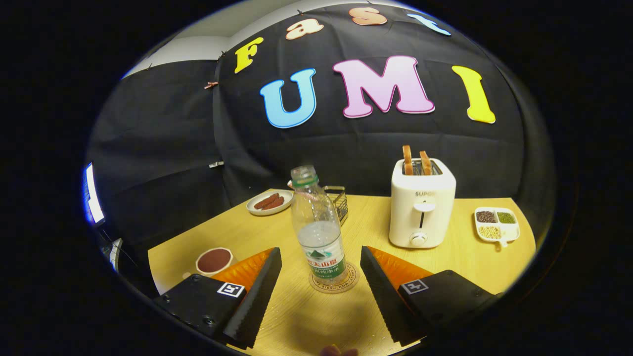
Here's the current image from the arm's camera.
The cup at (214, 260) to the coaster at (334, 284), how far?

22.1 cm

Is the surface at (345, 66) less than 26 cm from the camera? Return a boolean.

false

Along the optical axis, what's the offset from the surface at (415, 95) to the surface at (314, 163)?

29.7 cm

